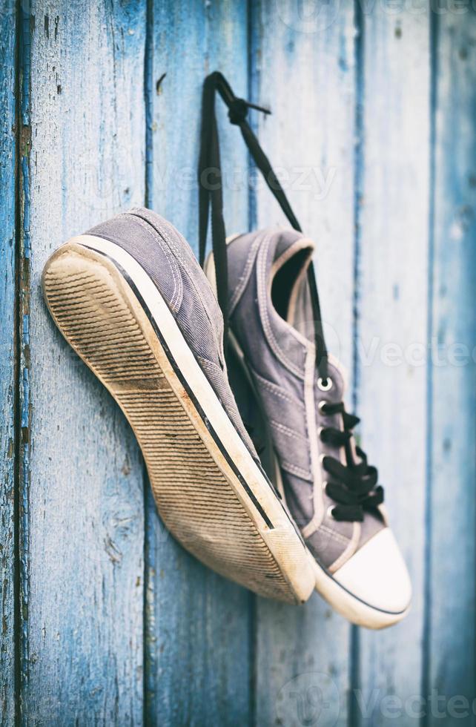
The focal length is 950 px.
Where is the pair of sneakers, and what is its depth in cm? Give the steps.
Position in the image: (200, 416)
Endpoints: (108, 220), (378, 627)
Size in pixels = √((378 - 108)² + (627 - 220)²) = 488 px
True size ≈ 29.2 cm
Distance = focal length · true size / size in pixels = 950 · 29.2 / 488 = 56.8 cm
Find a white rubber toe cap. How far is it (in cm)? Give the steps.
Position in the image: (378, 575)
Endpoints: (365, 543), (394, 613)
Size in pixels = √((394 - 365)² + (613 - 543)²) = 76 px
True size ≈ 4.9 cm
Distance = focal length · true size / size in pixels = 950 · 4.9 / 76 = 61.2 cm
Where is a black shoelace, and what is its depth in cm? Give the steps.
Position in the image: (209, 175)
Endpoints: (205, 79), (361, 516)
Size in pixels = √((361 - 205)² + (516 - 79)²) = 464 px
True size ≈ 30.6 cm
Distance = focal length · true size / size in pixels = 950 · 30.6 / 464 = 62.7 cm
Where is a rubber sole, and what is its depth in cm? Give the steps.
Position in the image: (322, 576)
Endpoints: (207, 258), (364, 626)
Size in pixels = √((364 - 207)² + (626 - 258)²) = 400 px
True size ≈ 25.6 cm
Distance = focal length · true size / size in pixels = 950 · 25.6 / 400 = 60.8 cm
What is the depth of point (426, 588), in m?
0.796
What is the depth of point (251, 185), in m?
0.675
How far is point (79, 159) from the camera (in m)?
0.589
